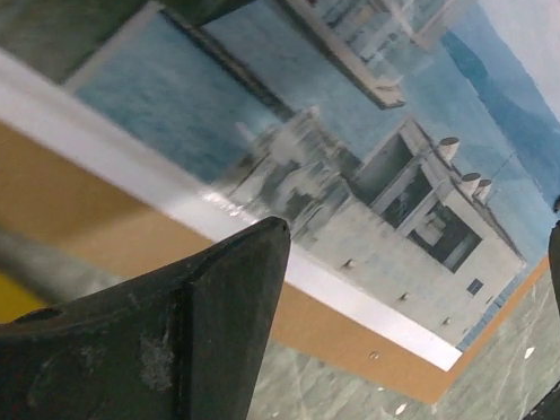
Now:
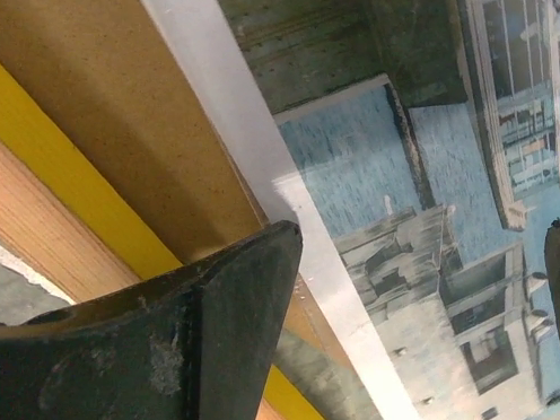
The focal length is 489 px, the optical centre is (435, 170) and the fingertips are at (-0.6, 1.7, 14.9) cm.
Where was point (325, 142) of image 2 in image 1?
[135, 93]
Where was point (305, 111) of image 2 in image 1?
[91, 69]
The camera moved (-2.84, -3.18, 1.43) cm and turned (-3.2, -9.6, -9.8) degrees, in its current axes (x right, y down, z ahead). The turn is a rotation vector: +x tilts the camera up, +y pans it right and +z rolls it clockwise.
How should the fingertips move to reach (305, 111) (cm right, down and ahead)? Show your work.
Match in image 1: (91, 69)
Lens distortion: small
Without the rotation = (91, 69) rotated by (3.2, 9.6, 9.8) degrees = (219, 5)
Disparity in y = 5 - 111 = -106 px
Pixels from centre = 5 - 170 = -165 px
Depth = (focal length · move down - pixels from centre · move ahead) / disparity = (489 · (-3.18) - (-165) · 1.43) / (-106) = (-1555.02 - (-235.95)) / (-106) = -1319.07 / (-106) = 12.4 cm
Right of the camera = (x - centre x) · depth / focal length = (305 - 435) · 12.4 / 489 = -3.3 cm
Down from the camera = (y - centre y) · depth / focal length = (111 - 170) · 12.4 / 489 = -1.5 cm
Offset = (right, down, depth) - fingertips = (-3.3, -1.5, 12.4) - (-0.6, 1.7, 14.9) = (-2.7, -3.2, -2.5) cm
Between the fingers? no
